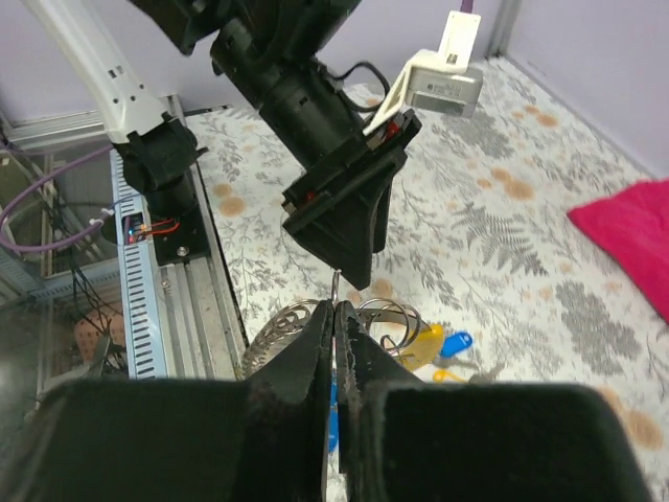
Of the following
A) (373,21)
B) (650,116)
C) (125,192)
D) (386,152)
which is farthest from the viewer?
(373,21)

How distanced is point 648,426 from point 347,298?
35.8 centimetres

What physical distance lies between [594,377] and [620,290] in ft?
0.47

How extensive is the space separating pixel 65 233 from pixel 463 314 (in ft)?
1.84

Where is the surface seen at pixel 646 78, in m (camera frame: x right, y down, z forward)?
(0.513, -0.294, 0.673)

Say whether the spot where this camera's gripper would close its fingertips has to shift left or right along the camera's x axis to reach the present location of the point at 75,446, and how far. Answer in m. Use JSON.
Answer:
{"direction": "left", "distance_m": 0.020}

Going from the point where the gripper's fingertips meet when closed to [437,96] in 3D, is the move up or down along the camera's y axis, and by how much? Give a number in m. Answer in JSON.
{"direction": "up", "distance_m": 0.113}

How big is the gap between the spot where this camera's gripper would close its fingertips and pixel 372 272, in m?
0.40

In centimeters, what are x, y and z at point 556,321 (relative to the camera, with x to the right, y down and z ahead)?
(27.4, 8.3, 51.0)

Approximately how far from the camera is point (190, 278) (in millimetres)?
535

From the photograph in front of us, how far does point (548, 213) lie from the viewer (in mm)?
622

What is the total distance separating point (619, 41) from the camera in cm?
69.7

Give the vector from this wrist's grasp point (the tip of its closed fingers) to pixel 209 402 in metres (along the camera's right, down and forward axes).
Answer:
(-0.010, -0.007, -0.116)

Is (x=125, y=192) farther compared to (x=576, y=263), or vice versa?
(x=125, y=192)

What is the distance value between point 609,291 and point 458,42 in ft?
1.46

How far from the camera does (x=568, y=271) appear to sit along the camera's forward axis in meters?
0.56

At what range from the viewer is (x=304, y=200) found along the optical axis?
11.67 inches

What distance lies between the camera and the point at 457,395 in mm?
33

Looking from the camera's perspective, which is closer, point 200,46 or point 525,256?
point 525,256

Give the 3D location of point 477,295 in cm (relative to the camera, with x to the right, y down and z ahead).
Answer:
(18.0, 5.2, 53.0)

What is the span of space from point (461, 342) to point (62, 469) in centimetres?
49.3

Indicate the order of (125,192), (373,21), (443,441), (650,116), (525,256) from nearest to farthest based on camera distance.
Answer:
(443,441), (525,256), (125,192), (650,116), (373,21)

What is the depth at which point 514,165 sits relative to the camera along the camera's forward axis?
27.08 inches

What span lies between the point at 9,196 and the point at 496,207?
0.74 meters

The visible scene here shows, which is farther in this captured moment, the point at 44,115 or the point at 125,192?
the point at 44,115

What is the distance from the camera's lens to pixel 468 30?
0.25 m

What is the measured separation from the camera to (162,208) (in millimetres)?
560
